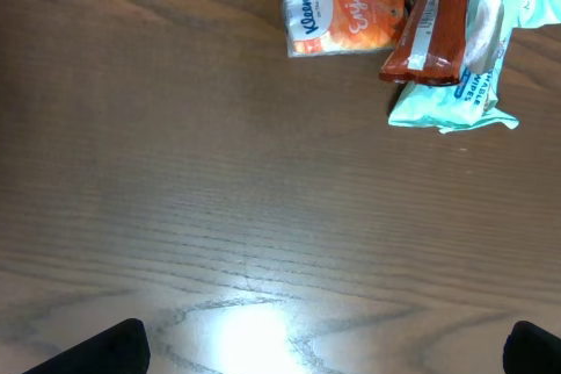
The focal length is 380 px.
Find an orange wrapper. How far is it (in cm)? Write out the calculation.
Location: (335, 27)
Edge pixels: (288, 27), (402, 27)
Size in the image = 402 - 288 = 114 px
Actual size ≈ 7.0 cm
Distance from the camera = focal length · actual size / size in the image = 380 · 7.0 / 114 = 23.3 cm
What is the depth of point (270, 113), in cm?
25.7
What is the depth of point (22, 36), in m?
0.23
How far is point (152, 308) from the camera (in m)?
0.27
